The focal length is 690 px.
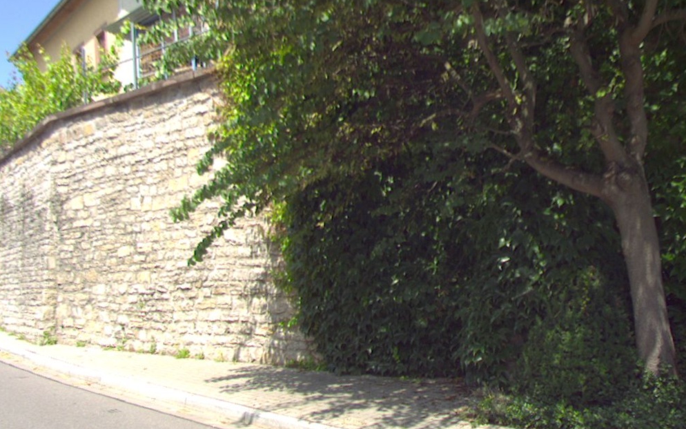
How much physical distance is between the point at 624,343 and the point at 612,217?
1.25 meters

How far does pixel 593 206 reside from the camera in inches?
245

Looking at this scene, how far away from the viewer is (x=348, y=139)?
22.5ft

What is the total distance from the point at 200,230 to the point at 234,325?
4.87 feet

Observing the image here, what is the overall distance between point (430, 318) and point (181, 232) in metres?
4.54

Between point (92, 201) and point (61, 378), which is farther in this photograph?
point (92, 201)

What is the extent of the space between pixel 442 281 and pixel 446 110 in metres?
1.81

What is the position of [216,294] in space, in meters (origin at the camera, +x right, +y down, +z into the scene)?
(-1.78, 1.11, 9.85)

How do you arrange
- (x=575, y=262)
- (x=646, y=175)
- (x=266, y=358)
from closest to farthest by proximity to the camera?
1. (x=646, y=175)
2. (x=575, y=262)
3. (x=266, y=358)

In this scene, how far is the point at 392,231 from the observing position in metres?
7.83

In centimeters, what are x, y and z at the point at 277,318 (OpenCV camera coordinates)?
(-84, 133, 903)

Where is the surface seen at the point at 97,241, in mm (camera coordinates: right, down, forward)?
(-4106, 454, 11931)

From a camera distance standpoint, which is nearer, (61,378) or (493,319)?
(493,319)

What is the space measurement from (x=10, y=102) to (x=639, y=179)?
17022 mm

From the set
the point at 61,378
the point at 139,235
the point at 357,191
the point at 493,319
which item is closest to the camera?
the point at 493,319

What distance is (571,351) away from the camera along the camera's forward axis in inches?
217

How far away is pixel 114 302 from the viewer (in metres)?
11.5

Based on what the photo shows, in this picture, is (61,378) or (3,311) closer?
(61,378)

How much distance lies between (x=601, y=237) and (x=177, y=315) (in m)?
6.55

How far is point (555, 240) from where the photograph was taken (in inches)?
244

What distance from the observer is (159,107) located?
429 inches

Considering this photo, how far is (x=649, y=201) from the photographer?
5338 millimetres

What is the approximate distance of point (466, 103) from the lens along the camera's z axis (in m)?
7.54
